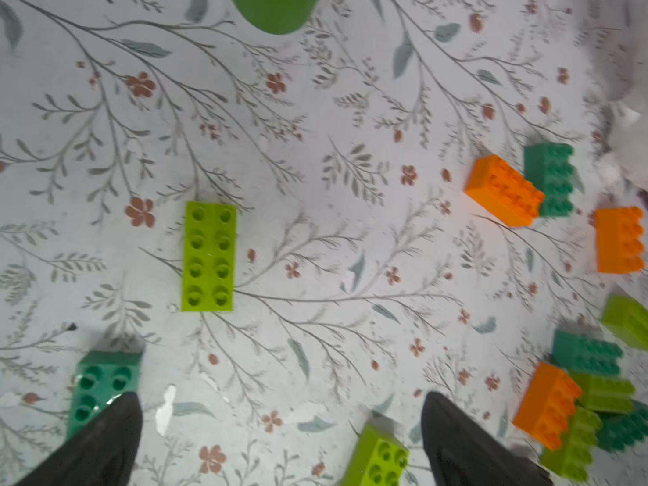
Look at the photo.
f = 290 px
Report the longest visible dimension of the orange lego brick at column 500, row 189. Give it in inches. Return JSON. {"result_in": 2.7}
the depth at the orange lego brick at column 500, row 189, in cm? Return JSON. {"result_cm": 25.2}
